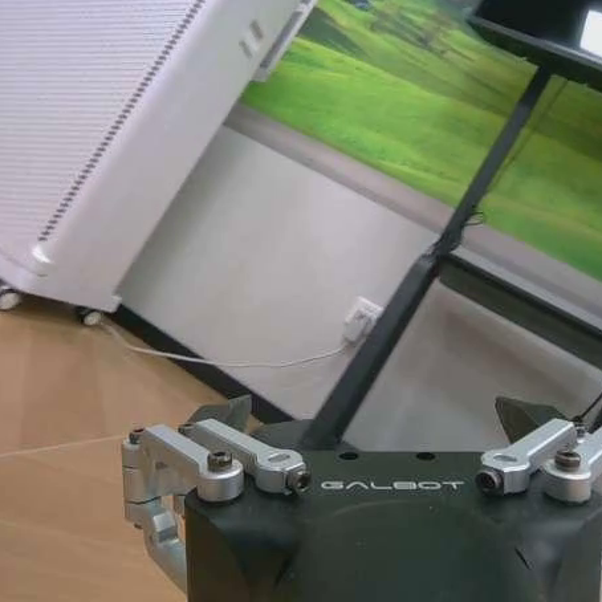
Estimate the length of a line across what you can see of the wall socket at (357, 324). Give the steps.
True span ≈ 12.5 cm
Edges: (347, 341), (371, 302)
Span in the image = √((371 - 347)² + (341 - 302)²) = 46 px
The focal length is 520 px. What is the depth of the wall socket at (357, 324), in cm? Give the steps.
Distance = focal length × true span / span in the image = 520 × 12.5 / 46 = 141.3 cm
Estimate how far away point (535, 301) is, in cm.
104.5
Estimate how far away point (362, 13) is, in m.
1.588
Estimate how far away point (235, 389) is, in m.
1.425
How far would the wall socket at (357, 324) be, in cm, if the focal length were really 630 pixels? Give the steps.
Distance = focal length × true span / span in the image = 630 × 12.5 / 46 = 171.2 cm
